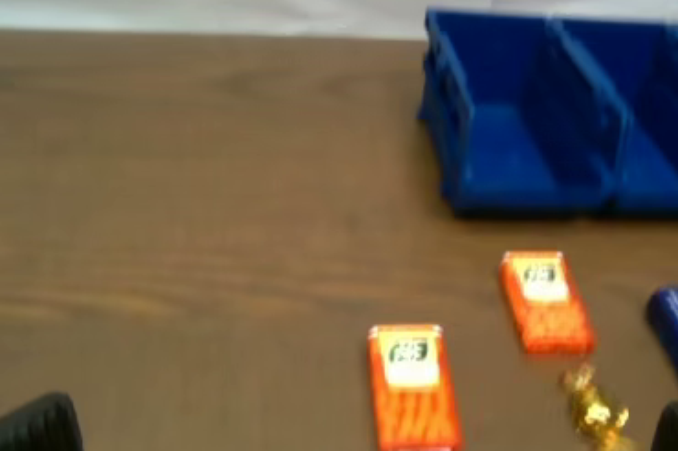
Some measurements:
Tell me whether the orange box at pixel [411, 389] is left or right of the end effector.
right

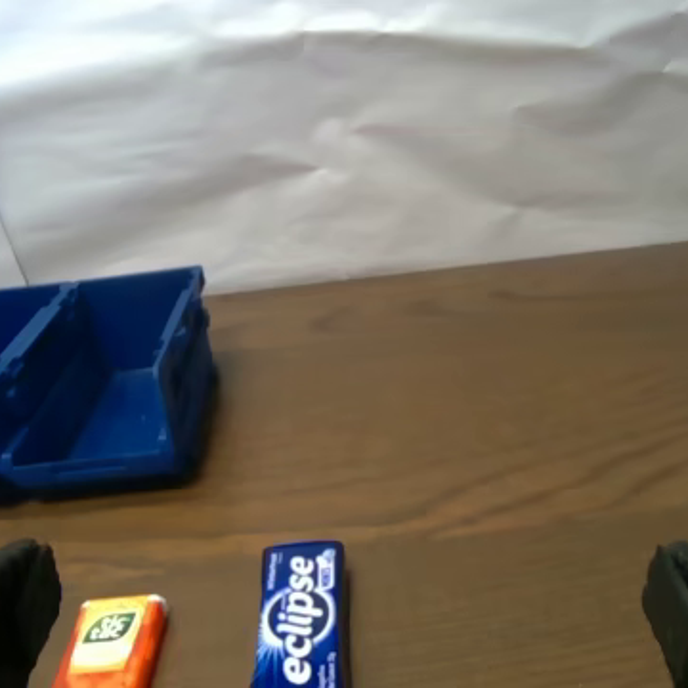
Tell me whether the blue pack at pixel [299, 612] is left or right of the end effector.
left

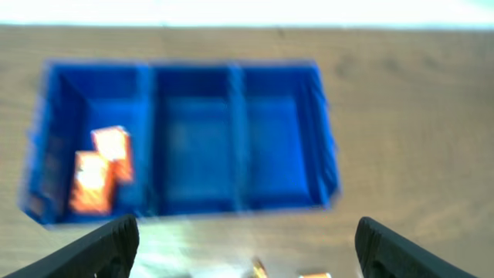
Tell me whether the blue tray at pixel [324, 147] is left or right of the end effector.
right

